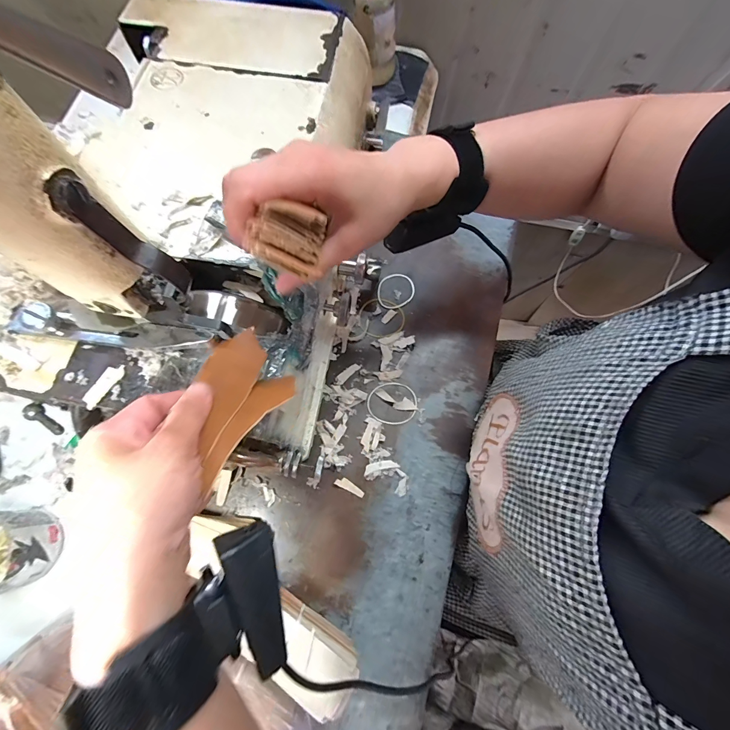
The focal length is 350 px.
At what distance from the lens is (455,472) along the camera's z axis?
37.1 cm

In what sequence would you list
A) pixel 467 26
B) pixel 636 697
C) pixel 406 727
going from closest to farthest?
pixel 636 697 → pixel 406 727 → pixel 467 26

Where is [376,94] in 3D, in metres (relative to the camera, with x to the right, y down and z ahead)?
(0.018, -0.406, 0.519)

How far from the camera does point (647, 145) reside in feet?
0.797

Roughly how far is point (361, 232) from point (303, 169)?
0.165ft

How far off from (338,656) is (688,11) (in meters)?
0.997

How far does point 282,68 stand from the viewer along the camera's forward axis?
35.0 centimetres

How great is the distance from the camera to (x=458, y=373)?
0.402 m

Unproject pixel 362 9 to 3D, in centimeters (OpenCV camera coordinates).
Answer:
(-0.3, -44.9, 43.6)

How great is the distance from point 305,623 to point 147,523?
19.6cm

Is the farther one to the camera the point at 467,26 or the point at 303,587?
the point at 467,26

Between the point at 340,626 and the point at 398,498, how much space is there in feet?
0.411

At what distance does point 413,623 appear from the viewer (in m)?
0.325

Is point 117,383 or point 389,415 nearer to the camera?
point 117,383

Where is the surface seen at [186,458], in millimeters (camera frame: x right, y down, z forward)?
(-94, 49, 181)

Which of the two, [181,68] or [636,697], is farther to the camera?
[181,68]

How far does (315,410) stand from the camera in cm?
37.0

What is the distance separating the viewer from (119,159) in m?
0.308

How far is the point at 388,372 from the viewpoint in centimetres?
40.0

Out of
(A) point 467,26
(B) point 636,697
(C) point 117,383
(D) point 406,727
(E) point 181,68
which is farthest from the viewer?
(A) point 467,26

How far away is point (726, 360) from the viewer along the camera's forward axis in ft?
0.546

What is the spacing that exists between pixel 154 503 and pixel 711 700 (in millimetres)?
241

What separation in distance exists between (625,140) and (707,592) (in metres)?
0.282
